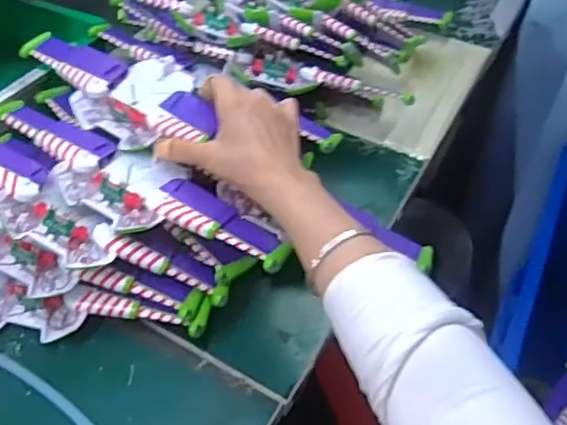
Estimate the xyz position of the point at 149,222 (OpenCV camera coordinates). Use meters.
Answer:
(-0.110, 0.008, 0.508)

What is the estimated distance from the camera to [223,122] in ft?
1.702

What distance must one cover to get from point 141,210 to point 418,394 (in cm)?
25.2

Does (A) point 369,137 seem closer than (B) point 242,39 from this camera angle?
No

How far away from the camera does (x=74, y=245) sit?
1.632 ft

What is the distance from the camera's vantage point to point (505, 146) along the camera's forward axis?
3.827 feet

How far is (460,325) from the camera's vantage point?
15.35 inches

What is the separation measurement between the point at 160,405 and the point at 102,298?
96 millimetres

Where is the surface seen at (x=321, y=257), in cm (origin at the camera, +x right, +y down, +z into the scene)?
(2.3, 2.9, 44.0)

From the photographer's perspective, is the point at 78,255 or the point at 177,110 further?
the point at 177,110

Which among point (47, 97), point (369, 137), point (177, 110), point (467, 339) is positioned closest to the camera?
point (467, 339)

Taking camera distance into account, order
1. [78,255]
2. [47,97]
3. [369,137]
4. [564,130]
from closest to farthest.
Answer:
[78,255] → [47,97] → [369,137] → [564,130]

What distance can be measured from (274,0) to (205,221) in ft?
1.203

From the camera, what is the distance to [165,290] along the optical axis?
0.522m

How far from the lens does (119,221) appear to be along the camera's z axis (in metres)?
0.509

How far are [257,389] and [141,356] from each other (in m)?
0.097

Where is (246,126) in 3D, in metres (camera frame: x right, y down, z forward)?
(-0.031, -0.069, 0.500)

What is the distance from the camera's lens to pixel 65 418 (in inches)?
18.79

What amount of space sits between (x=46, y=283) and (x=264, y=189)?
199 millimetres

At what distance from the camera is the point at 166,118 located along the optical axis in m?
0.567

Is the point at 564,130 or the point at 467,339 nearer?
the point at 467,339

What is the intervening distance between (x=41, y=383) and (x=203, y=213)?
18.6 centimetres

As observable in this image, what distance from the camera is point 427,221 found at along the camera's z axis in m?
1.336
